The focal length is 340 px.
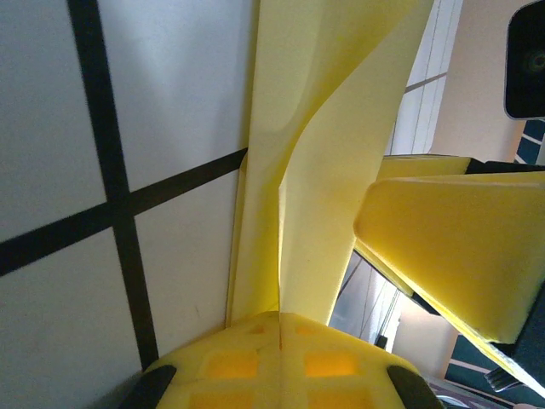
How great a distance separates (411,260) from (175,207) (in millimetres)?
52

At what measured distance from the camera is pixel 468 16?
0.452m

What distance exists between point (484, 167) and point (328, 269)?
0.077m

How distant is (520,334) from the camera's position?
67 millimetres

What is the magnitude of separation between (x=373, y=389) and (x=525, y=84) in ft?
0.460

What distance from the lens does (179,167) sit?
0.061 meters

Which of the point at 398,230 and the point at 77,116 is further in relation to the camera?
the point at 398,230

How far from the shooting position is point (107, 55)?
45mm

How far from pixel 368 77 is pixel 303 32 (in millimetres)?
29

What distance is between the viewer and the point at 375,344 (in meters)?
0.430

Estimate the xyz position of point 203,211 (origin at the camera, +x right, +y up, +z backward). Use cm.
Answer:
(-1.4, -0.1, -6.9)

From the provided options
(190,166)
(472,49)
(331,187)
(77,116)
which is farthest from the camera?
(472,49)

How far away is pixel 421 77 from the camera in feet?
0.874

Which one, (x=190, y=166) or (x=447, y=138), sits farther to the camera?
(x=447, y=138)

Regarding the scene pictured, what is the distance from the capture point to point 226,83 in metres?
0.067

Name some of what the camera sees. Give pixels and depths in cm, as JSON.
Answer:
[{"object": "paper", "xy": [315, 170], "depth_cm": 9.2}]

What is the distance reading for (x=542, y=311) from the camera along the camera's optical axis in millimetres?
66

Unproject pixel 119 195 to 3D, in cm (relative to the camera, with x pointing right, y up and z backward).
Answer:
(-2.3, 0.2, -5.1)
